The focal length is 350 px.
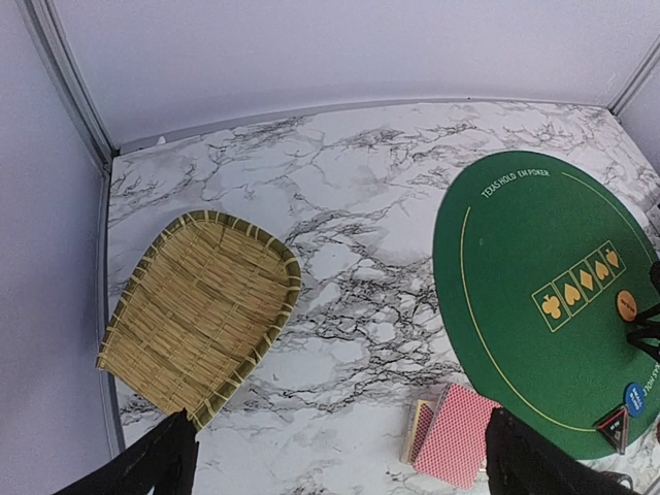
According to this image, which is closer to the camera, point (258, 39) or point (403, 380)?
point (403, 380)

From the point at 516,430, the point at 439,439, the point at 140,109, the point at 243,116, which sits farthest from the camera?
the point at 243,116

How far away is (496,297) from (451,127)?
293 millimetres

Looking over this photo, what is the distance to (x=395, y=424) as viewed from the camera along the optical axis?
1.026 feet

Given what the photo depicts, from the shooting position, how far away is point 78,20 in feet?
0.857

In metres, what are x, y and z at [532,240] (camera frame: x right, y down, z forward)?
(0.272, -0.019, 0.431)

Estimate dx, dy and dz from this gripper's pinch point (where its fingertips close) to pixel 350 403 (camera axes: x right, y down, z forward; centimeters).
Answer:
(1.3, 9.3, 22.6)

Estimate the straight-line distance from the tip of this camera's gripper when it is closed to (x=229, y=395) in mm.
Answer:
222

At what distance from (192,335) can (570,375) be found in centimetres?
43.9

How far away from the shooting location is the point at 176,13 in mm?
313

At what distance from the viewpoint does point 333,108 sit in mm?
510

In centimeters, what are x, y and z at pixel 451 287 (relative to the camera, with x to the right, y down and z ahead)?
(13.3, 3.8, 38.7)

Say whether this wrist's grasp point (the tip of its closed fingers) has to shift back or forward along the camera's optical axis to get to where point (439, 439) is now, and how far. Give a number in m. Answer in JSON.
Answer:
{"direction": "forward", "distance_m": 0.184}

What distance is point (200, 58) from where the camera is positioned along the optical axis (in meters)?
0.381

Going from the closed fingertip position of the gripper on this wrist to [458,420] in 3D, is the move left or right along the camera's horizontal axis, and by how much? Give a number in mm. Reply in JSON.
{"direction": "right", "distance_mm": 113}

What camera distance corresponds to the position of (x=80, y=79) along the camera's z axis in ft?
1.070

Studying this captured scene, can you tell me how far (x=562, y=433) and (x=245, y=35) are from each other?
0.622 metres

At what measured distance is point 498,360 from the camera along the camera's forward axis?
0.350 meters

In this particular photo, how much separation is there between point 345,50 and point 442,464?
51.8 centimetres

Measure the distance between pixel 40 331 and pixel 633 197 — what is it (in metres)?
0.947

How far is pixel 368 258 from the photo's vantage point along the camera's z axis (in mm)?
395

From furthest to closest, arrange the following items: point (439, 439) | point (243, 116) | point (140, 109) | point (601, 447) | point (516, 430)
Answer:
point (243, 116), point (140, 109), point (601, 447), point (439, 439), point (516, 430)

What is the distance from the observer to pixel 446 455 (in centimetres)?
27.1

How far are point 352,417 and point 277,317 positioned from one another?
122mm

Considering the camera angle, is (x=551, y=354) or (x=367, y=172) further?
(x=367, y=172)

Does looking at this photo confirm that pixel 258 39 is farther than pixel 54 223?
Yes

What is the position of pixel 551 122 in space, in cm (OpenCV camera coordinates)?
(43.9, -27.0, 58.4)
